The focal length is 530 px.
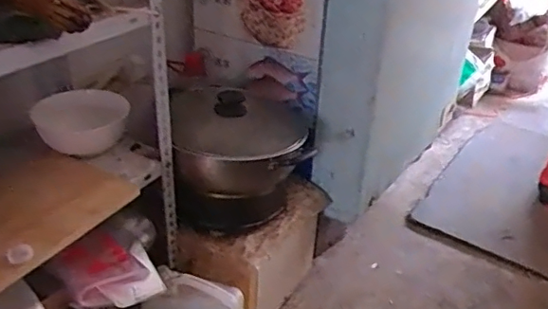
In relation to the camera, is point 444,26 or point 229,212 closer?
point 229,212

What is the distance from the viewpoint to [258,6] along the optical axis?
50.72 inches

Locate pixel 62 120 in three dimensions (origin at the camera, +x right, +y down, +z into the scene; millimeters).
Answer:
(-413, -66, 1035)

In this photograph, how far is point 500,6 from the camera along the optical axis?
2.60 metres

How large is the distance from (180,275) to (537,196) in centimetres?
138.1

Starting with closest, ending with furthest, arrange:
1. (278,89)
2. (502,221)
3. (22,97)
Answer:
(22,97) → (278,89) → (502,221)

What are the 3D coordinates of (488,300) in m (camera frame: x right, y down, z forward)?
(0.584, 0.398, 1.446)

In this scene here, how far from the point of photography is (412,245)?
1656 mm

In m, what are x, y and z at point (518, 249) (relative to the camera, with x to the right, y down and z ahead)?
(0.769, 0.300, 1.675)

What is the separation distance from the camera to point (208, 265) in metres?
1.14

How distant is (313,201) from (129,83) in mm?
536

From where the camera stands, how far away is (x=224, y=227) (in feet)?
3.83

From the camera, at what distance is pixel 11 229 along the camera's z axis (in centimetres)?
78.8

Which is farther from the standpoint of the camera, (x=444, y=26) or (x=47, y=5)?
(x=444, y=26)

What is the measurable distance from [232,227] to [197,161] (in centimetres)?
19.0

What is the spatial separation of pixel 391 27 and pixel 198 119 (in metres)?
0.47

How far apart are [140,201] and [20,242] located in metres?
0.31

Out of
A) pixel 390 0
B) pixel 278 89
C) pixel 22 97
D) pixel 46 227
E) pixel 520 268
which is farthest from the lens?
pixel 520 268

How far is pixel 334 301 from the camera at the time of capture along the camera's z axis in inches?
54.85

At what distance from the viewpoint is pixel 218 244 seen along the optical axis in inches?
44.73

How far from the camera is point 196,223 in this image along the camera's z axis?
1.18m

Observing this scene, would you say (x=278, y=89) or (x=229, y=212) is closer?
(x=229, y=212)

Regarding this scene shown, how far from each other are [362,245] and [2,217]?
3.548 ft
